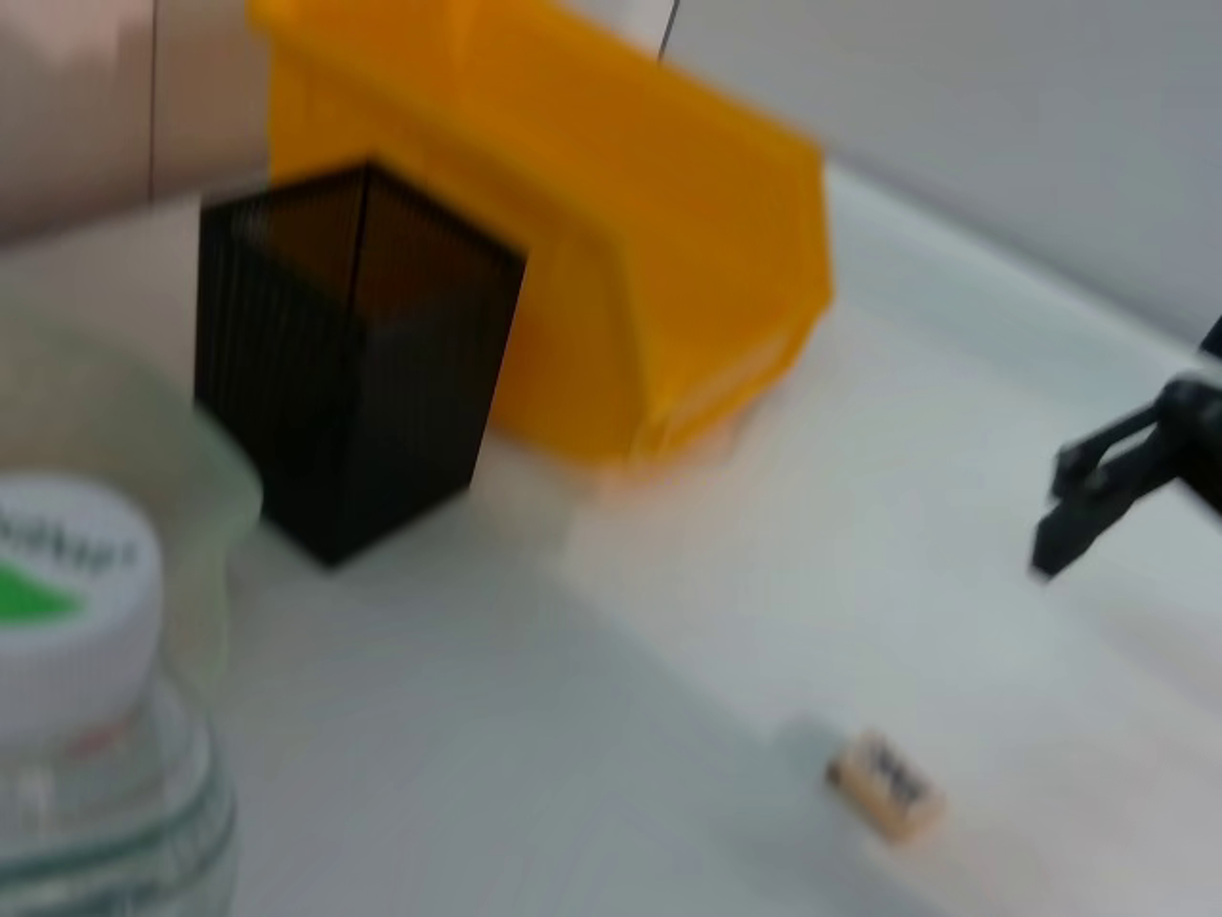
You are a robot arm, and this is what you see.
Q: is the eraser thinner than 0.97 centimeters across
(Y/N)
A: N.
Q: Let's figure out how wide the pen holder is. (in cm) Reply in plain English.
A: Approximately 9.5 centimeters.
Q: the depth at the eraser (cm)? Reply in plain English.
A: Looks like 35.4 centimeters.
Q: how far between the pen holder located at (x=363, y=354) and the eraser located at (x=883, y=789)
(in cm) Reply in plain English.
A: approx 20.2 centimeters
